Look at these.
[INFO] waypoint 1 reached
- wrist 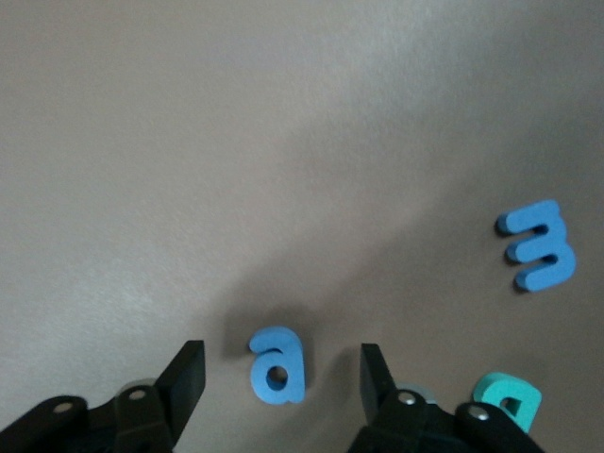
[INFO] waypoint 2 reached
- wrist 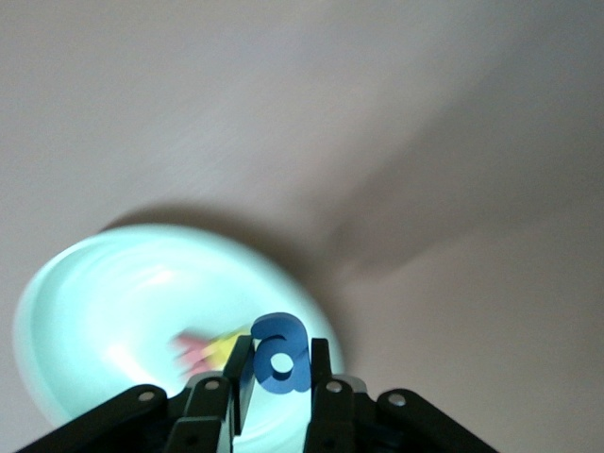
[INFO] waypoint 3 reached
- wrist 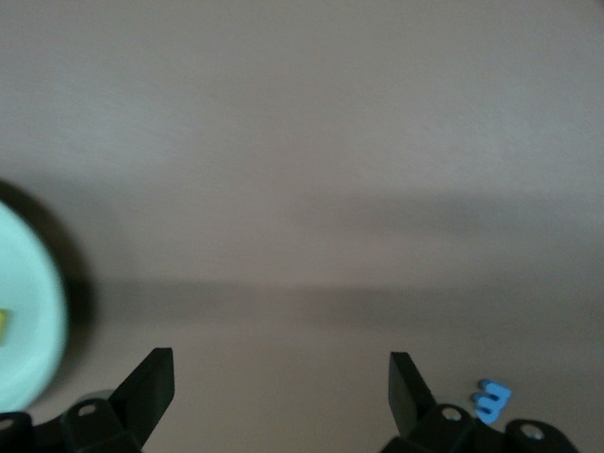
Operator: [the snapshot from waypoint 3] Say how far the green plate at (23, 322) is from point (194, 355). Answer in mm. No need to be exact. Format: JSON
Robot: {"answer_mm": 131}
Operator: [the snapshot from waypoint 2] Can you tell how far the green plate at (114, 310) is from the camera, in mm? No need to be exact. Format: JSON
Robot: {"answer_mm": 242}
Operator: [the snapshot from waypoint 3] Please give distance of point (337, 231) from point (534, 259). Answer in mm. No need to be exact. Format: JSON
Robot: {"answer_mm": 169}
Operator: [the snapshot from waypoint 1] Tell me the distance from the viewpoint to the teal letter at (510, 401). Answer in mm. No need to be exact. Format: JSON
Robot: {"answer_mm": 165}
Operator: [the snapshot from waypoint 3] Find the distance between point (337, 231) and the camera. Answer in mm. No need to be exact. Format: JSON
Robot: {"answer_mm": 289}
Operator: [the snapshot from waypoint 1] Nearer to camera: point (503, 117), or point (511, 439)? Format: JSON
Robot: {"answer": "point (511, 439)"}
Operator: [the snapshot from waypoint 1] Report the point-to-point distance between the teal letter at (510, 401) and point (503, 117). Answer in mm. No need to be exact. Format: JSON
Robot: {"answer_mm": 128}
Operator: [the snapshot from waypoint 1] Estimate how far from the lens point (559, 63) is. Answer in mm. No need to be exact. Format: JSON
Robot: {"answer_mm": 159}
